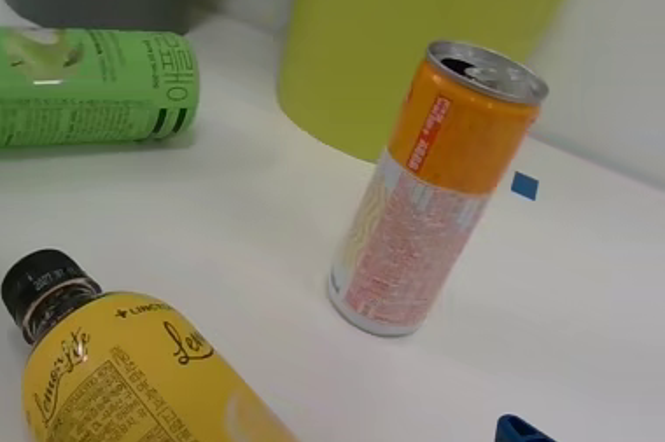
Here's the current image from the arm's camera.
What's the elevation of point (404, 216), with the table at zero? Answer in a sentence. It's 7 centimetres up.
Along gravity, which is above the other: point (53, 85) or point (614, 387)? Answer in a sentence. Point (53, 85) is higher.
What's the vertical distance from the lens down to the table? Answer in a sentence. The camera is at 22 centimetres.
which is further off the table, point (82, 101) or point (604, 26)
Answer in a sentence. It's point (604, 26).
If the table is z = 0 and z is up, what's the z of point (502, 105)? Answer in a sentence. It's 13 centimetres up.
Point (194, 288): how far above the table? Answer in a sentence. Its height is 0 centimetres.
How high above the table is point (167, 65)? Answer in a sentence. Its height is 6 centimetres.
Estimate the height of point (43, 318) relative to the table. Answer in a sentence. It's 4 centimetres up.
